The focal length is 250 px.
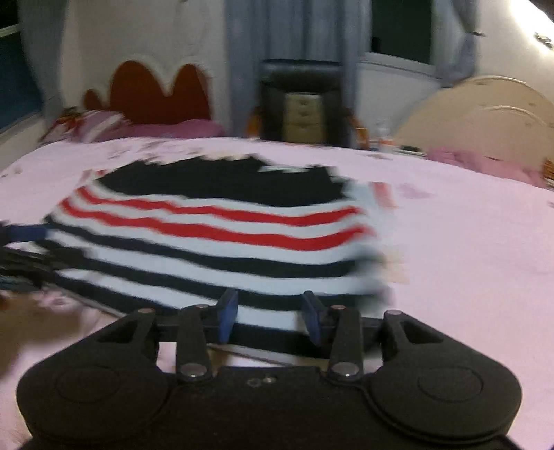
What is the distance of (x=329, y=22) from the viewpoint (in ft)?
3.35

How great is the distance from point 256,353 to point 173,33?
1.92 metres

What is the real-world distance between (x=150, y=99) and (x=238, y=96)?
69.3 centimetres

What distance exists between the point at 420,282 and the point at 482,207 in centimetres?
21.8

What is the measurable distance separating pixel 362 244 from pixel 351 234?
1.6 cm

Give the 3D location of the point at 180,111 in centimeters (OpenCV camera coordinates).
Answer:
(-62.0, -85.0, 155.4)

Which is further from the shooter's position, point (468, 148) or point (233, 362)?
point (468, 148)

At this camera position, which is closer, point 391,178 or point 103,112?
point 391,178

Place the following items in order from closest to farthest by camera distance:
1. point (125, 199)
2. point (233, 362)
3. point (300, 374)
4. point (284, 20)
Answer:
point (300, 374)
point (233, 362)
point (125, 199)
point (284, 20)

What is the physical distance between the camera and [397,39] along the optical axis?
1.09m

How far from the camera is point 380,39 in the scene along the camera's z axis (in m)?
1.12

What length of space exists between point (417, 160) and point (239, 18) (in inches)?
53.91

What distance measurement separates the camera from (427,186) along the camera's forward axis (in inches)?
13.29

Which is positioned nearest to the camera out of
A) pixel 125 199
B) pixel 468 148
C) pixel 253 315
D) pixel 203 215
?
pixel 253 315

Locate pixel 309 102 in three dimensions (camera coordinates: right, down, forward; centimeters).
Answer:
(19.6, -68.2, 119.5)

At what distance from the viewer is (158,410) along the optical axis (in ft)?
0.14

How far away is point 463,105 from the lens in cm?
109.7

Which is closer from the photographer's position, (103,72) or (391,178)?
(391,178)

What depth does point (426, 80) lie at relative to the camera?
117.0 centimetres

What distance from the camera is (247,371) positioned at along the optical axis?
0.06m

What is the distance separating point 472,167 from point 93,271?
1.70 m

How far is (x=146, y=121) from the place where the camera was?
162.9cm

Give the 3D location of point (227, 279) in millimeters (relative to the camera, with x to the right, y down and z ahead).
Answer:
(-37, 37, 212)
